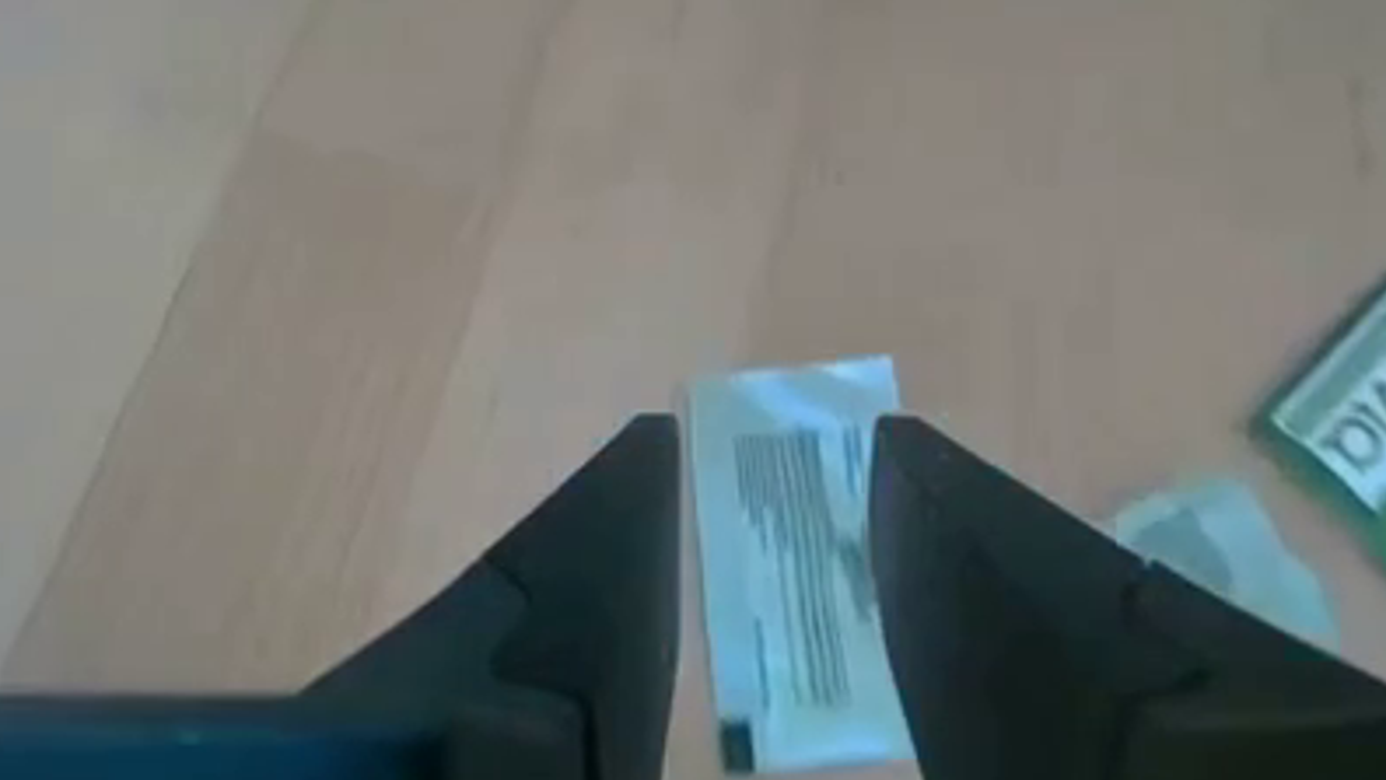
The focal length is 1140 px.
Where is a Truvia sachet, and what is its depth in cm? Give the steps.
Location: (799, 554)
Endpoints: (787, 367), (819, 768)
Size in the image = √((819 − 787)² + (768 − 367)²) = 402 px
Physical size ≈ 6.3 cm
Depth = focal length × physical size / size in the image = 1140 × 6.3 / 402 = 17.9 cm
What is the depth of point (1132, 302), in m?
0.206
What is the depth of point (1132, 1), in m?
0.237
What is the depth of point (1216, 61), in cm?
23.3
